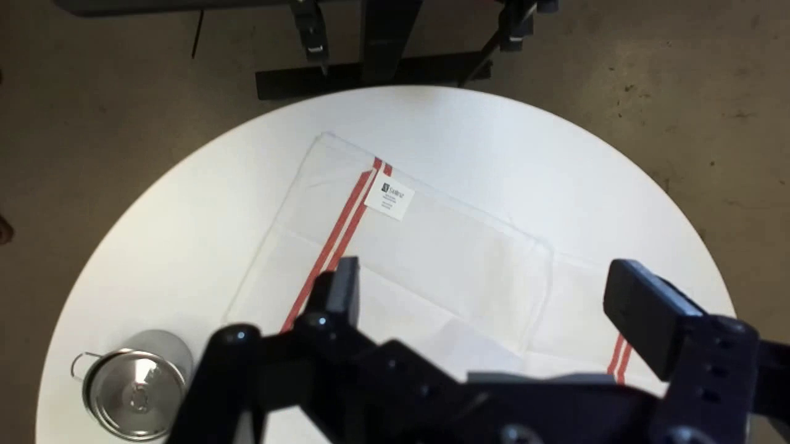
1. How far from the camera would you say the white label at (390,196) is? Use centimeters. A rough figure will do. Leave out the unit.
55
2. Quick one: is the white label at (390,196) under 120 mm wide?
Yes
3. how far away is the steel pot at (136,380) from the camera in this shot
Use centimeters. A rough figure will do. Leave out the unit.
48
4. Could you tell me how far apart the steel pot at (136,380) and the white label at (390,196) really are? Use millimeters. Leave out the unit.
343
